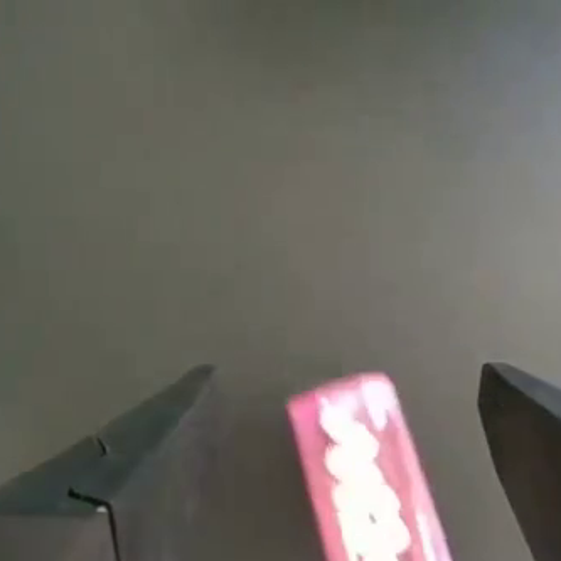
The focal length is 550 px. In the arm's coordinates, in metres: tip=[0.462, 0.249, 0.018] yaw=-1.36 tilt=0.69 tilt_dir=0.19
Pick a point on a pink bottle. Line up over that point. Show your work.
Pink bottle: at (369, 494)
Going straight down, the gripper lands at: (361, 397)
Offset right in the picture ≈ 0.001 m
Offset up in the picture ≈ -0.019 m
Picture right, in the arm's axes = (cos(yaw), sin(yaw)) = (cos(-1.36), sin(-1.36)) = (0.209, -0.978)
Picture up, in the arm's axes = (-sin(yaw), cos(yaw)) = (0.978, 0.209)
Move = offset right × picture right + offset up × picture up = 0.001 × (0.209, -0.978) + (-0.019) × (0.978, 0.209) = (-0.018, -0.005) m
Target = tip + move = (0.462, 0.249) + (-0.018, -0.005) = (0.444, 0.244) m
Distance to move = √((-0.018)² + (-0.005)²) = 0.019 m
Lined up before moving (within 0.02 m)? 0.019 < 0.02, so yes
